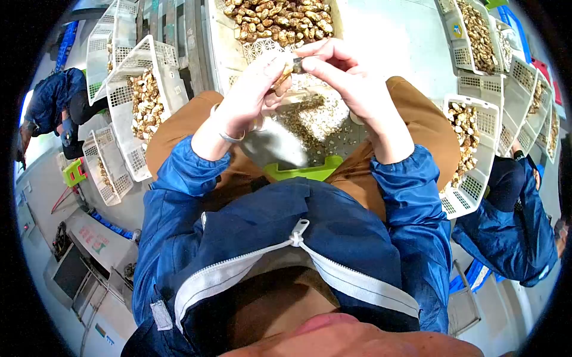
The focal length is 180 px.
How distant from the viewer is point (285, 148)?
0.820m

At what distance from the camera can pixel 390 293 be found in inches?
3.37

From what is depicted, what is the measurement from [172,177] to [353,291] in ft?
0.966

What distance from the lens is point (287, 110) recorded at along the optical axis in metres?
0.729

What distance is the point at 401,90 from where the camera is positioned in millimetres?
382

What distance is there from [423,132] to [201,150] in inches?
14.45

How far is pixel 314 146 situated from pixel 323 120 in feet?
0.397

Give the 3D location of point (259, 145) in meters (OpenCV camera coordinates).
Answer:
(-0.171, -0.158, 0.821)

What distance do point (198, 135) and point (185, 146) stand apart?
3.3 centimetres

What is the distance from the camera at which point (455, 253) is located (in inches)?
47.35

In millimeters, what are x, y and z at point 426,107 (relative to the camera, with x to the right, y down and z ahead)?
(287, -160, 307)

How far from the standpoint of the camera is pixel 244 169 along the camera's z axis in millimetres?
422

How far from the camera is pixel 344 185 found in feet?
1.313

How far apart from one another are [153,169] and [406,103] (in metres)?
0.599

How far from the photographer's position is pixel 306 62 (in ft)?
0.594

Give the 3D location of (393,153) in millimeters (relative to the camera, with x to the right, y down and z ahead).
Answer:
(128, -35, 216)

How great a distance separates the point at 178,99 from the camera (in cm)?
47.6
